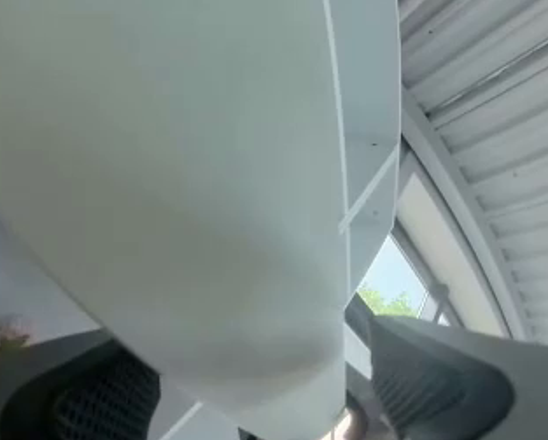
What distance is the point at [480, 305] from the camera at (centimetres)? 158 cm.
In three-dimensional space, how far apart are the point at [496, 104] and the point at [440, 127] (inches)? Best guess: 14 in.
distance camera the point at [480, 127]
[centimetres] Close to 124 cm.
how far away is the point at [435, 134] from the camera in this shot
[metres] Estimated at 1.37 m.
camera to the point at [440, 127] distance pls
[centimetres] 139 cm from the camera.
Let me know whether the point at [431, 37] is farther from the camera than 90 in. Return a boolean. False
